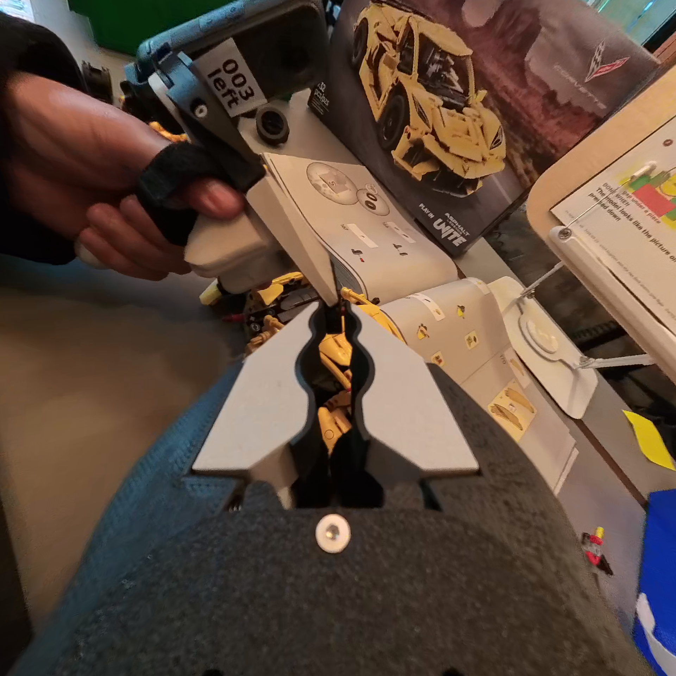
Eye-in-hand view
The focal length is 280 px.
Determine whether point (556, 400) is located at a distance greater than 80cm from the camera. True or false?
False.

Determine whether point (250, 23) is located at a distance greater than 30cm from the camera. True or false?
False.

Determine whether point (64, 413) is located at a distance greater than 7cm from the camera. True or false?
True.

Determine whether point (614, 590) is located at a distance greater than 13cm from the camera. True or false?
True.

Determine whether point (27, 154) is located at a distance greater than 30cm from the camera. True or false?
False.

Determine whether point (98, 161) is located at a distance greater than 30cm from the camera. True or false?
False.

